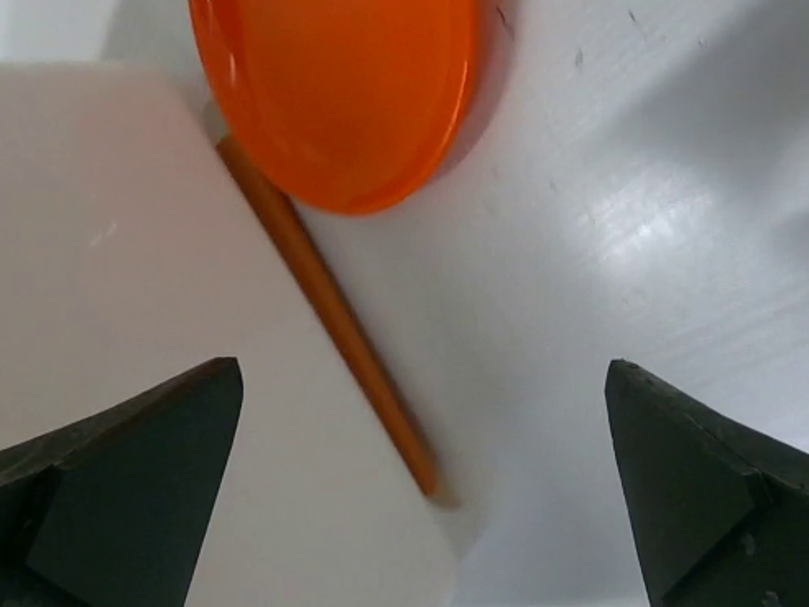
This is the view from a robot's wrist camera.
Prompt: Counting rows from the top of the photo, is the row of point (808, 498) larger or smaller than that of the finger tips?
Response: larger

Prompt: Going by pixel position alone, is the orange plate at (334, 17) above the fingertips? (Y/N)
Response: Y

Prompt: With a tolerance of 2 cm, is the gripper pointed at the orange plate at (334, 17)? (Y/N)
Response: N

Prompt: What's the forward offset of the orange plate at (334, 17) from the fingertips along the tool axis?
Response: 0.158 m

